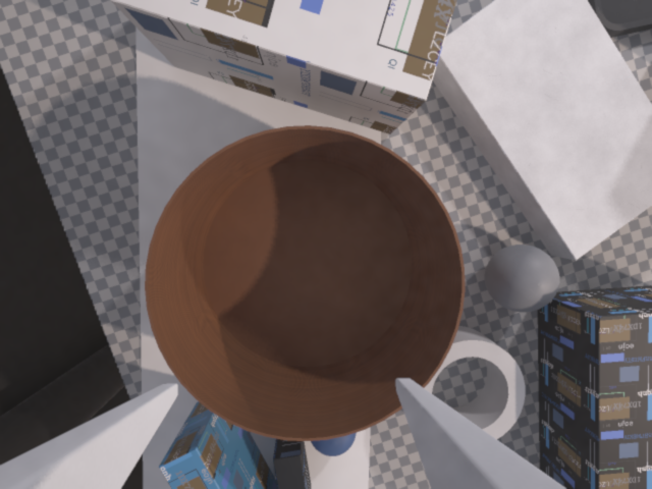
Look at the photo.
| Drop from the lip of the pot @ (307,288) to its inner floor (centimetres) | 12 |
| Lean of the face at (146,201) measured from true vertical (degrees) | 90 |
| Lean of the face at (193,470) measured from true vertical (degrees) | 90 |
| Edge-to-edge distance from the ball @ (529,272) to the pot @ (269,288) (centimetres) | 6 |
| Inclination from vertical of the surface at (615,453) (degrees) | 90 |
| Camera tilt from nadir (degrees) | 6 |
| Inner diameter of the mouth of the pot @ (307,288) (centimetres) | 23 |
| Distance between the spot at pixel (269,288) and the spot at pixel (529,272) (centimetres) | 25 |
